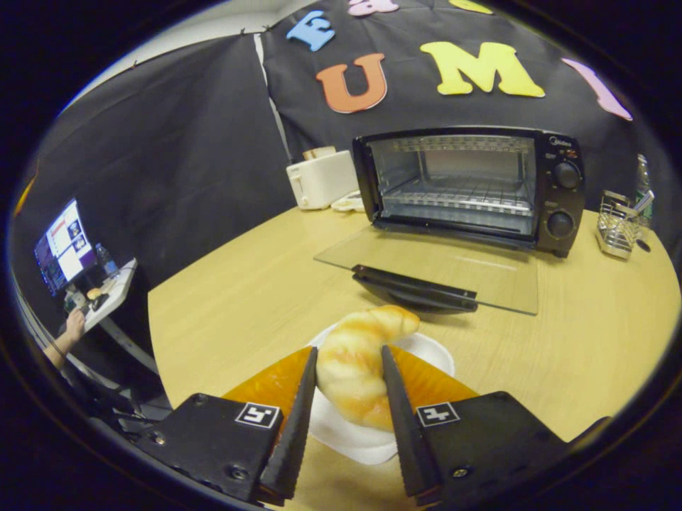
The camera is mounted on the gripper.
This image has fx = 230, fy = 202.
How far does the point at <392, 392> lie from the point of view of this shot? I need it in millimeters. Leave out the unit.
87
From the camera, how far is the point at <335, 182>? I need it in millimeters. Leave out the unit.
634
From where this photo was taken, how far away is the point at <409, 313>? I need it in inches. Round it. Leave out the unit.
6
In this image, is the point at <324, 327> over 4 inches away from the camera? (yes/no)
yes
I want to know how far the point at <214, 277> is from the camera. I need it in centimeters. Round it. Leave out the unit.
42
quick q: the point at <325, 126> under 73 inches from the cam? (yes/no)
yes
